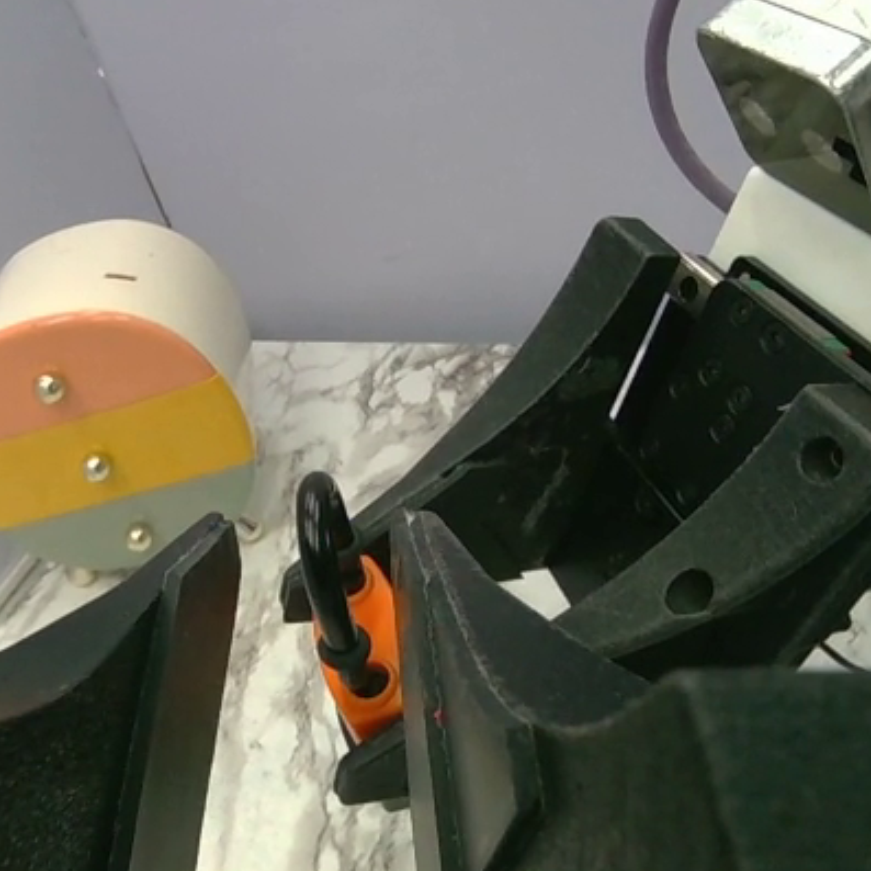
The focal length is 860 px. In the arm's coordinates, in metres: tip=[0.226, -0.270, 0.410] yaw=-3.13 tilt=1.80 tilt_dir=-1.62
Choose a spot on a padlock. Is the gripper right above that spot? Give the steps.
Padlock: at (365, 659)
Where the gripper would land: (337, 591)
Gap right in the picture ≈ -0.001 m
Gap up in the picture ≈ 0.002 m
Picture right, in the arm's axes = (cos(yaw), sin(yaw)) = (cos(-3.13), sin(-3.13)) = (-1.000, -0.012)
Picture up, in the arm's axes = (-sin(yaw), cos(yaw)) = (0.012, -1.000)
Move = gap right * picture right + gap up * picture up = -0.001 * (-1.000, -0.012) + 0.002 * (0.012, -1.000) = (0.001, -0.002) m
Target = tip + move = (0.226, -0.270) + (0.001, -0.002) = (0.227, -0.272) m
Distance to move = sqrt(0.001^2 + (-0.002)^2) = 0.002 m
Lined up (within 0.02 m)? 0.002 < 0.02, so yes
